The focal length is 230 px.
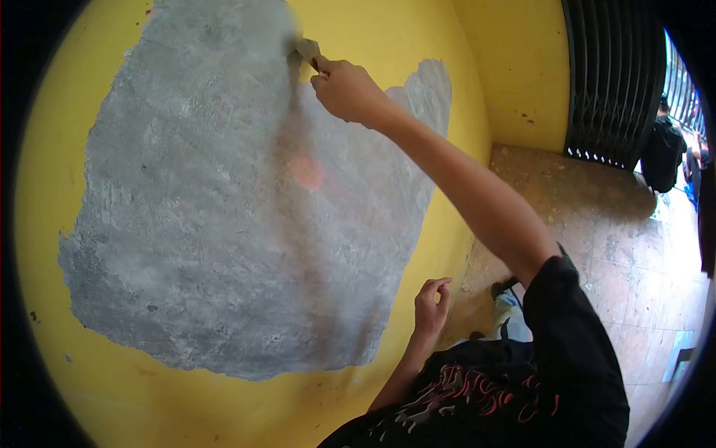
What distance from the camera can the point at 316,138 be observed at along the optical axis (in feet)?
1.15

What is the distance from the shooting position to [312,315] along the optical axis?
0.40 m

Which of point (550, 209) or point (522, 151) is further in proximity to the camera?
point (522, 151)

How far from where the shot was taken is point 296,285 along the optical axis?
36.2cm

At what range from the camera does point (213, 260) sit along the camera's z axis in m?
0.24

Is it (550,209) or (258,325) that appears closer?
(258,325)

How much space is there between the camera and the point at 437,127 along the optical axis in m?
0.73

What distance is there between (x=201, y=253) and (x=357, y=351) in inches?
18.93

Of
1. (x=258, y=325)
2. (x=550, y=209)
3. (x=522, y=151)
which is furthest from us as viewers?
(x=522, y=151)

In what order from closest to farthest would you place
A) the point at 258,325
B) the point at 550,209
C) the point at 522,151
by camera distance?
the point at 258,325 → the point at 550,209 → the point at 522,151

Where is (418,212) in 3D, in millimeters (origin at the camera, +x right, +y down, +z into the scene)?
(155, -22, 678)

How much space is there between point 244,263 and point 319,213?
151 millimetres

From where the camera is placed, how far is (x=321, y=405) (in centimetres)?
45.4

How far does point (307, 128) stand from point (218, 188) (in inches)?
6.55

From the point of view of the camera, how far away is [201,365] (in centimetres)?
22.1

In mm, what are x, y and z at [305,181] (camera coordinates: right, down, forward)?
(-95, -60, 344)

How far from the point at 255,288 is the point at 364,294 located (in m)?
0.29

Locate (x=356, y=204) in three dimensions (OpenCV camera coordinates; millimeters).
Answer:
(-19, -30, 457)

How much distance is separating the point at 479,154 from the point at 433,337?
5.684 feet

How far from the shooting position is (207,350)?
0.764 ft

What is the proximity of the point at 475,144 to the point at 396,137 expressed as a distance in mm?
1793

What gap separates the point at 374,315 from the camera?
0.58 metres

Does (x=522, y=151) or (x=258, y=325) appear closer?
(x=258, y=325)
